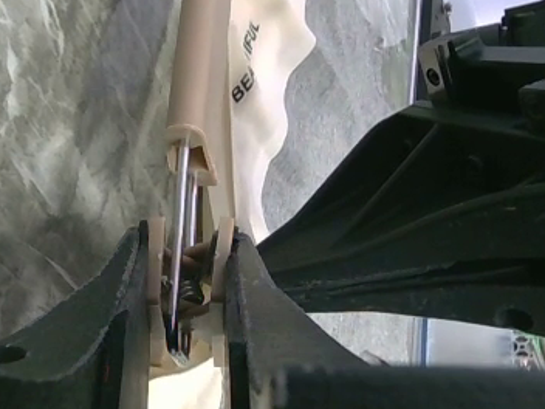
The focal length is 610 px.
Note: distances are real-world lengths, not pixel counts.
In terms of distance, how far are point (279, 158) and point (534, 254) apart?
15.3cm

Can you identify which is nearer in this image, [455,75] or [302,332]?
[302,332]

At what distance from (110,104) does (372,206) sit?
8.7 cm

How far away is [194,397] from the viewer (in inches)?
8.27

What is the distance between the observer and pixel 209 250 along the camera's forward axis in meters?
0.141

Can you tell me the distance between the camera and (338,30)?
0.359 m

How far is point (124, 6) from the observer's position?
19.8cm

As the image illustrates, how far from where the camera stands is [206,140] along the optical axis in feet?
0.483

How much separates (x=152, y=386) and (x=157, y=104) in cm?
12.3

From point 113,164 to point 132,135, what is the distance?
0.014m

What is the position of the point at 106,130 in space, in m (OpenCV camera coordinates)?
(-0.052, -0.023, 0.186)

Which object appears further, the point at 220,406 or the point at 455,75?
the point at 220,406

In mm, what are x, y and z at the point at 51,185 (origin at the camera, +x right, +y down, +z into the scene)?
(-62, -5, 164)

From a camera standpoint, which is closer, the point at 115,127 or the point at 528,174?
the point at 528,174

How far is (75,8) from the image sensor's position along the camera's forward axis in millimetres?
177

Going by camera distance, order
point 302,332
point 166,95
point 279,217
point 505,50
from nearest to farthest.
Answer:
point 302,332 → point 505,50 → point 166,95 → point 279,217

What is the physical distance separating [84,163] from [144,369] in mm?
94

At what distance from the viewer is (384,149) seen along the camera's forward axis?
0.196 m

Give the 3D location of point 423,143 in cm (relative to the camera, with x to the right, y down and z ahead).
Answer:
(4.3, -1.8, 17.8)

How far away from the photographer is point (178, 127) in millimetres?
143

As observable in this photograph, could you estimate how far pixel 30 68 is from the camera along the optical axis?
160mm

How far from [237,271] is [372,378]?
0.267 ft

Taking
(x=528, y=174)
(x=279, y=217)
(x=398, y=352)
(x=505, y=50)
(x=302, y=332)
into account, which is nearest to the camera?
(x=302, y=332)
